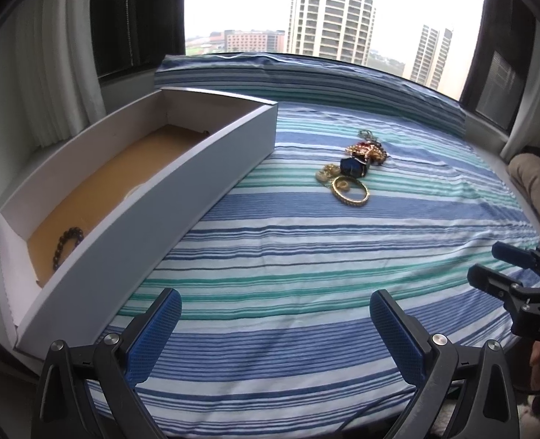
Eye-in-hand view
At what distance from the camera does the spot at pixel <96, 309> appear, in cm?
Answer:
From the lens, the spot at pixel <96, 309> is about 17.2 cm away.
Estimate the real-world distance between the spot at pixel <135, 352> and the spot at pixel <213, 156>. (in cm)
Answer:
The actual distance between the spot at pixel <135, 352> and the spot at pixel <213, 156> is close to 24.6 cm.
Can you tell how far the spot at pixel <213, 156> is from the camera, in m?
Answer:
The estimated depth of the spot at pixel <213, 156> from the camera is 0.270 m.
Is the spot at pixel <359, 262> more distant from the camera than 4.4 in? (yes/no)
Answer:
yes
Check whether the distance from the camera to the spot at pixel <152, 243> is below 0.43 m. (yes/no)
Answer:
yes
